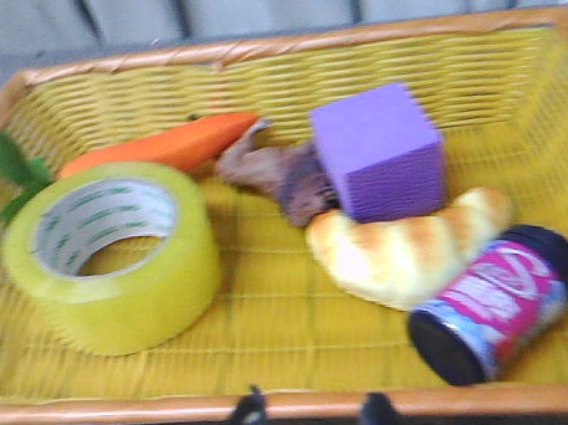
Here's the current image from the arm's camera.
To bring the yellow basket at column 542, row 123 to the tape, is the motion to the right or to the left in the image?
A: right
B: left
B
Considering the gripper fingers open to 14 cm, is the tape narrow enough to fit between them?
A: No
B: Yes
B
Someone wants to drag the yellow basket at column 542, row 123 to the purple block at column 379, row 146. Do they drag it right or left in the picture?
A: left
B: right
A
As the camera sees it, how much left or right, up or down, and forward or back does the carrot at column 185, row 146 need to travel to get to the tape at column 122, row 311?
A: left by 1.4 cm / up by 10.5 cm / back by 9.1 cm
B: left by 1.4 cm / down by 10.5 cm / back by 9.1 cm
B
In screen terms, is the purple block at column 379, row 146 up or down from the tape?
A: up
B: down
A
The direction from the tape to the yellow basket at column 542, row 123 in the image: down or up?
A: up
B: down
A
